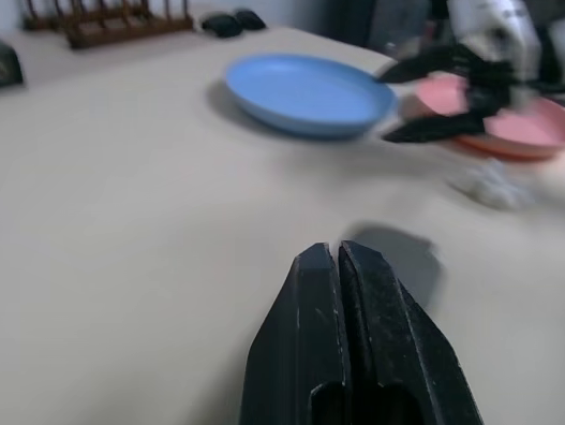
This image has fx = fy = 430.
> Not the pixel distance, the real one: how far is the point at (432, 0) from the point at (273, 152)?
22.8 in or so.
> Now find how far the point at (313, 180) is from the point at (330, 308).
Straight line: 11.3 in.
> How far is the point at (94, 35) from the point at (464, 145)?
It's about 19.0 in.
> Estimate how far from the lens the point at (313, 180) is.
The point at (313, 180) sits about 13.8 in away.
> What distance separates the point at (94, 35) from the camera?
I'd estimate 22.0 in.
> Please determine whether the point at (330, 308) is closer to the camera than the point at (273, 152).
Yes
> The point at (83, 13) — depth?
The depth is 24.8 in.
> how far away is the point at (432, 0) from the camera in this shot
30.0 in.
